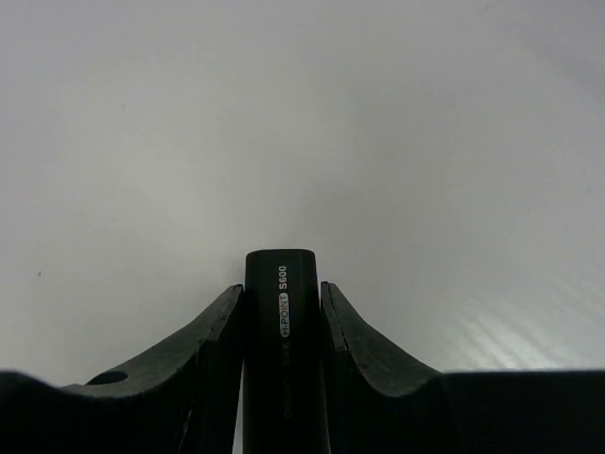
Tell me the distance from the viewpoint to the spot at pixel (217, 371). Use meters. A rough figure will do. 0.09 meters.
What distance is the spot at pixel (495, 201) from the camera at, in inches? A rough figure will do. 7 inches.
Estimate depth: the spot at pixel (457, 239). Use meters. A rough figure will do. 0.16 meters.
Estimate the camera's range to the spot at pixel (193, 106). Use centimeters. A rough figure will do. 20 centimeters.
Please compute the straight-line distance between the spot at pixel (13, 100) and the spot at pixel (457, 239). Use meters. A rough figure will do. 0.21 meters.
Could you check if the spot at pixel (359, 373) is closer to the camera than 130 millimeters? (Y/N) Y.
